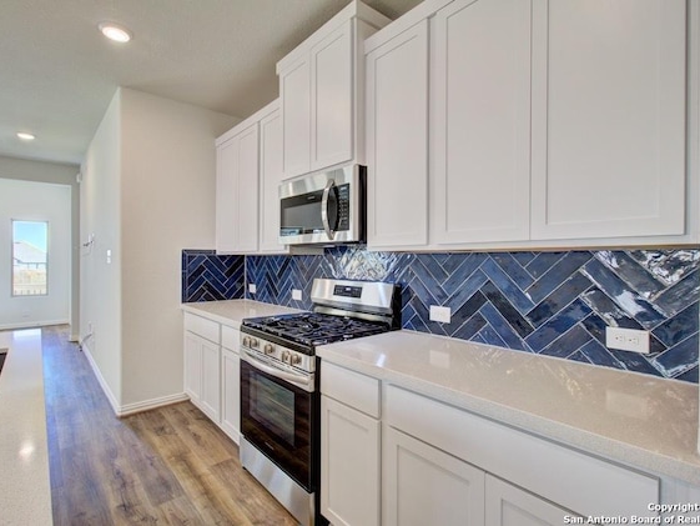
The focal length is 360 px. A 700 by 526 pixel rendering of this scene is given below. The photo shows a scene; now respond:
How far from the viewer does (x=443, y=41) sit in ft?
5.24

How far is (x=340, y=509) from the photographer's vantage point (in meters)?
1.62

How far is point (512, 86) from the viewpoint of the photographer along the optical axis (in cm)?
140

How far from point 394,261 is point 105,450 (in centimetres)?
239

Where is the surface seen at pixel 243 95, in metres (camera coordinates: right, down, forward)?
(-0.94, -1.47, 3.14)

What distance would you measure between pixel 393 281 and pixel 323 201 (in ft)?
2.06

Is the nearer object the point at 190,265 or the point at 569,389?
the point at 569,389

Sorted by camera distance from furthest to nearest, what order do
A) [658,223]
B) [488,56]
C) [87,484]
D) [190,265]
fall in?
[190,265] > [87,484] > [488,56] > [658,223]

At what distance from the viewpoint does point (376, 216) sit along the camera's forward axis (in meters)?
1.90

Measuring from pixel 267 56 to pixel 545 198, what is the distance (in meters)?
2.15

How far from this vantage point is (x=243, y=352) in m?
2.19

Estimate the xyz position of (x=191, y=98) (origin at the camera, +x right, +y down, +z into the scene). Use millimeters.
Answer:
(-1428, -1479, 3176)

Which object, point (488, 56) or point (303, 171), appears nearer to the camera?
point (488, 56)

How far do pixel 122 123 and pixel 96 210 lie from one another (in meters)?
1.43

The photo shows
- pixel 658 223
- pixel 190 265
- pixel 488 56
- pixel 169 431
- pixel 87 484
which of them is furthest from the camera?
pixel 190 265

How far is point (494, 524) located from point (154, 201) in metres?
3.23

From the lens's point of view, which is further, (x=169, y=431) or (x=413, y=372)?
(x=169, y=431)

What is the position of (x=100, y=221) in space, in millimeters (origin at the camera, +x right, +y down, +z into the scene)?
(-2632, -434, 3674)

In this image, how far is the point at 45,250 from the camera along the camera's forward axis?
6.53 m

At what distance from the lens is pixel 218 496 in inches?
79.1

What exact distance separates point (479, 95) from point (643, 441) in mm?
1259

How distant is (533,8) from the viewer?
4.36ft

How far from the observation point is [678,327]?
1287mm
